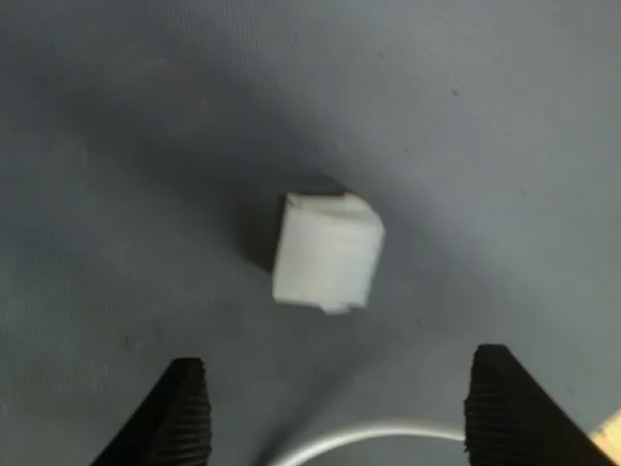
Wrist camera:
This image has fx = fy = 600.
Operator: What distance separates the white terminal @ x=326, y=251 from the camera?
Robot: It's roughly 14.8 centimetres from the lens.
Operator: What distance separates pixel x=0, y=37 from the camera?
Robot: It's roughly 13.3 centimetres from the lens.
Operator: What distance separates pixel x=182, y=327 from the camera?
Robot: It's roughly 16.7 centimetres from the lens.
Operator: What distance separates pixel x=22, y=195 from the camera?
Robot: It's roughly 14.8 centimetres from the lens.
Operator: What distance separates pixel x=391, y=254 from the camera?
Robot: It's roughly 16.1 centimetres from the lens.
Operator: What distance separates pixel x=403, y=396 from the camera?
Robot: It's roughly 18.1 centimetres from the lens.
